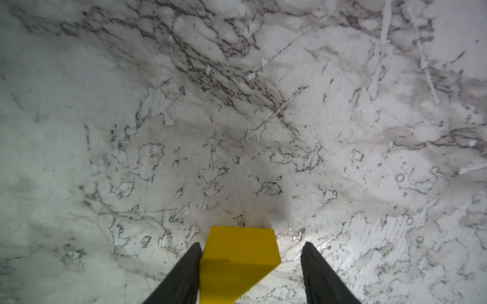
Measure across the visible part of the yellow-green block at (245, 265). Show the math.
Physical span ≈ 3.7 cm
Edge pixels: (200, 265), (277, 265)
Span in pixels = 277 - 200 = 77 px
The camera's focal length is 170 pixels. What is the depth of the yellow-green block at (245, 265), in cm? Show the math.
Distance from the camera = focal length * physical span / span in pixels = 170 * 3.7 / 77 = 8.2 cm
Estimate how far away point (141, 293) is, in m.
0.121
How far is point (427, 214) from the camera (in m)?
0.115
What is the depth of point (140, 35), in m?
0.093
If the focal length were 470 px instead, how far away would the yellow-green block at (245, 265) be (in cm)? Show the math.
Distance from the camera = focal length * physical span / span in pixels = 470 * 3.7 / 77 = 22.6 cm
